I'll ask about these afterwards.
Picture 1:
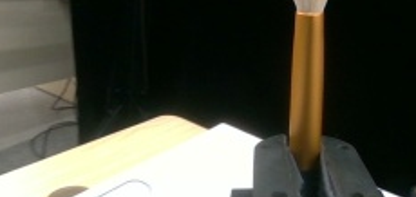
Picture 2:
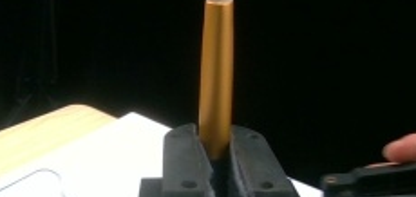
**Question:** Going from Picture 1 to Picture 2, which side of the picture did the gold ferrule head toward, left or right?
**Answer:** left

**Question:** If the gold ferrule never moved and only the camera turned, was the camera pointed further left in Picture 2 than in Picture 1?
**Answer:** no

